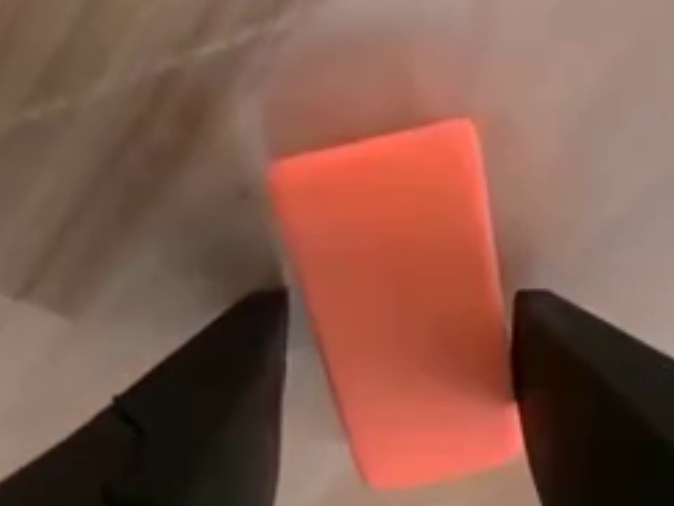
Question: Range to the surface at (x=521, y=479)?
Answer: 13.1 cm

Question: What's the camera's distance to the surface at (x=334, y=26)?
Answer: 8.3 cm

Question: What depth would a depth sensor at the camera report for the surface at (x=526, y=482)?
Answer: 13.1 cm

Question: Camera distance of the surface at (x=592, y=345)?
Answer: 9.0 cm

